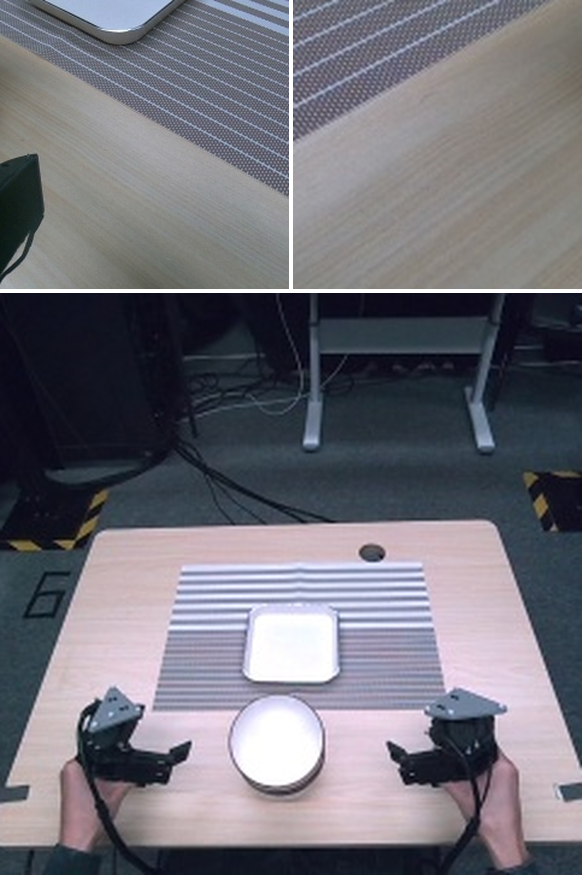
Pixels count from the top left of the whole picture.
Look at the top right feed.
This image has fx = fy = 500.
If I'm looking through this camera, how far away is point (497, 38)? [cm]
about 22 centimeters
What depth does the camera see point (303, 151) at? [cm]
about 17 centimeters
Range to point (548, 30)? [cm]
about 23 centimeters
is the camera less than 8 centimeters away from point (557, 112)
no
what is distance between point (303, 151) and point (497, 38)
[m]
about 0.10 meters
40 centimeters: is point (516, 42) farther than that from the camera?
no
